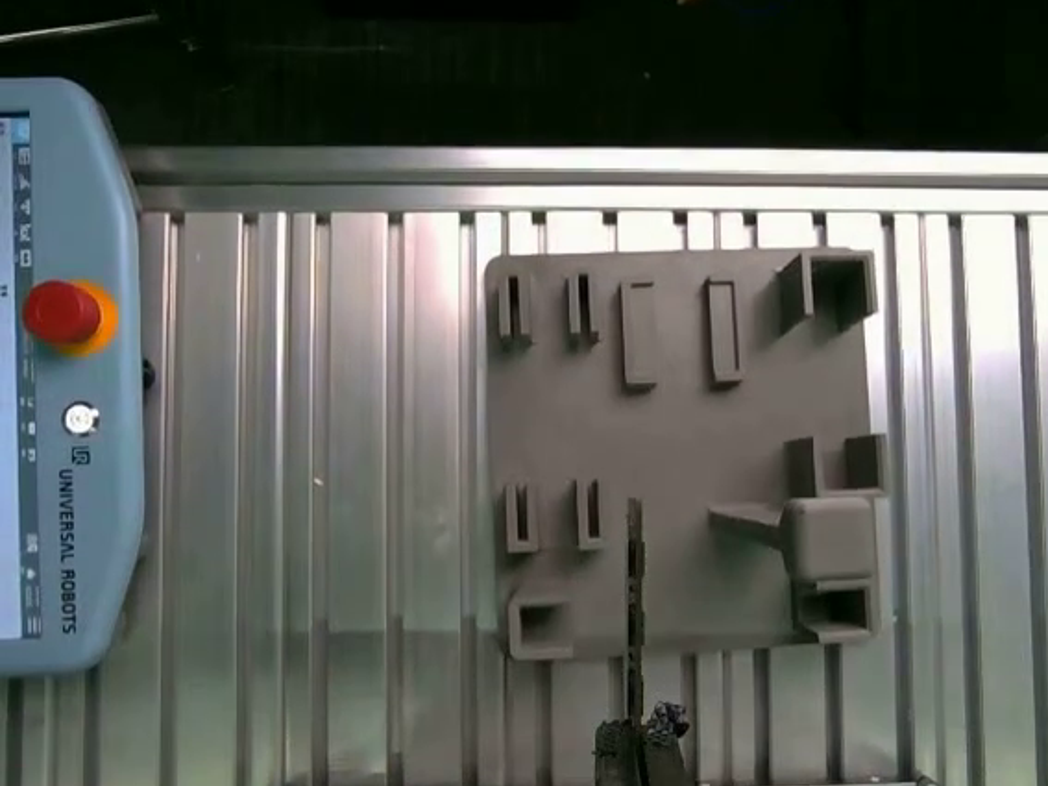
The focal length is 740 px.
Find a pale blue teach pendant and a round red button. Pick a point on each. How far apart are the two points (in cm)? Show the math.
Pale blue teach pendant: pixel (58, 457), depth ≈ 35.1 cm
Round red button: pixel (61, 311), depth ≈ 33.4 cm
Difference across the image ≈ 6.9 cm
Depth difference = 35.1 − 33.4 = 1.7 cm
Straight-line distance = √(difference across the image² + depth difference²) = √(6.9² + 1.7²) = 7.1 cm
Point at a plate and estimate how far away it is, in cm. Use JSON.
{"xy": [684, 439], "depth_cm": 39.4}
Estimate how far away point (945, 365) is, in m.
0.410
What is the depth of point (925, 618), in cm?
40.3
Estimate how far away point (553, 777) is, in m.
0.390
